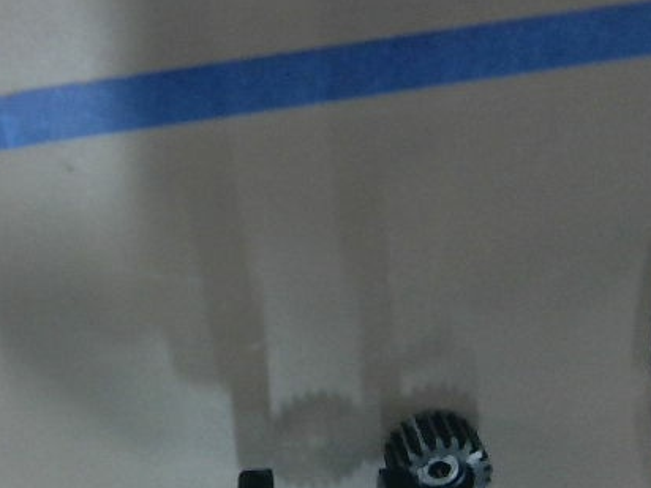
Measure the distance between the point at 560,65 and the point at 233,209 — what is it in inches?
2.60

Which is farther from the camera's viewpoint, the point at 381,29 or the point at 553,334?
the point at 553,334

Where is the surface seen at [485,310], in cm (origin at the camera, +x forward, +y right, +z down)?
(15.7, 3.3, 1.4)

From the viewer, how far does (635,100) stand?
144 mm

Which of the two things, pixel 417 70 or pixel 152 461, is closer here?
pixel 417 70

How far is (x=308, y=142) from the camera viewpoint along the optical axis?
13.7 centimetres

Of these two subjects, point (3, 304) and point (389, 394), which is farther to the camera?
point (389, 394)

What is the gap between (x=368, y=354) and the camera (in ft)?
0.515

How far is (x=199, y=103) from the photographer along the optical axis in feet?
0.432

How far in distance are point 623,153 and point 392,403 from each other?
7.0cm

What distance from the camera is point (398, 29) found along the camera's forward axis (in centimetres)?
13.2

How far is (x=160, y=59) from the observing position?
12.8 cm

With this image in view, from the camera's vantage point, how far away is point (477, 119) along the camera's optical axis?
140 millimetres

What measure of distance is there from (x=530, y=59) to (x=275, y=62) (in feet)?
0.153

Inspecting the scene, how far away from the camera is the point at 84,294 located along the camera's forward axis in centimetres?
14.3

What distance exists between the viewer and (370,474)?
0.169 meters

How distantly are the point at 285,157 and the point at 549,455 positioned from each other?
9.6 centimetres

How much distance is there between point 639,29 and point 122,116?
3.75 inches

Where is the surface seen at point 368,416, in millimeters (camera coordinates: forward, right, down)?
(163, 10, 38)

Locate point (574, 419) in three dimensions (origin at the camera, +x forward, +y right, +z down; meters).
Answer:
(0.171, 0.056, 0.040)

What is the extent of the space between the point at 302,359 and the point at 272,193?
0.124 feet
